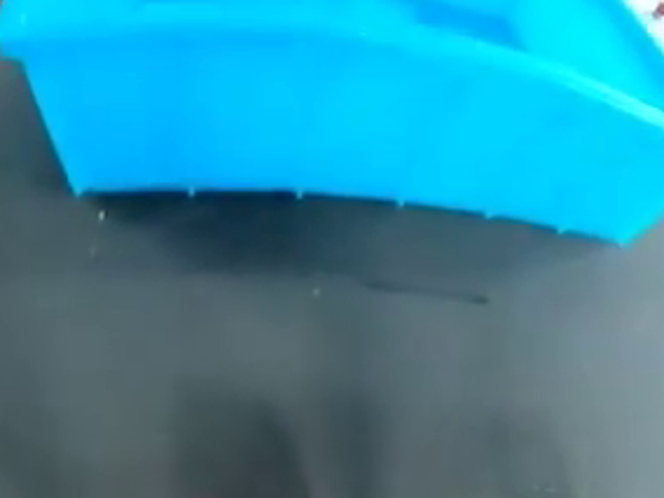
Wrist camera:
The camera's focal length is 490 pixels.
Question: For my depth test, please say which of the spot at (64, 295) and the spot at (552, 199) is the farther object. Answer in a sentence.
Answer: The spot at (552, 199) is more distant.

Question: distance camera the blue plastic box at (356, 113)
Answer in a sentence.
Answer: That's 130 millimeters.

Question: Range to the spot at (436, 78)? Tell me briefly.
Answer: Looks like 119 millimeters.

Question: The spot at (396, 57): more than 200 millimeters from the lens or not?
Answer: nope

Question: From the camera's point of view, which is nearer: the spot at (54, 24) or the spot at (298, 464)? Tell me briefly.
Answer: Closer: the spot at (54, 24)

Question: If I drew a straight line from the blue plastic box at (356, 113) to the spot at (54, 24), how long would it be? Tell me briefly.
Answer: 78 millimeters or so.

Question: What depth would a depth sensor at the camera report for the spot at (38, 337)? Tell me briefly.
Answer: Estimated at 120 millimeters.

